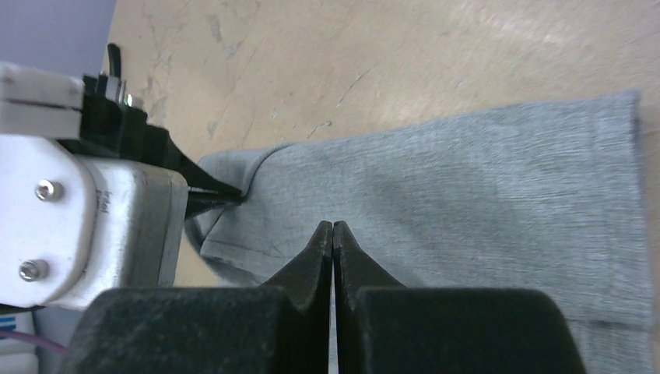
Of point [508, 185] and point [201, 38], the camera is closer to point [508, 185].
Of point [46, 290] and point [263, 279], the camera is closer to point [46, 290].
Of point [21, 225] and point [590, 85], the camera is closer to point [21, 225].
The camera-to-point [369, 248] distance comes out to nineteen centimetres.
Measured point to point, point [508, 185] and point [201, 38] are thirty-one centimetres apart.
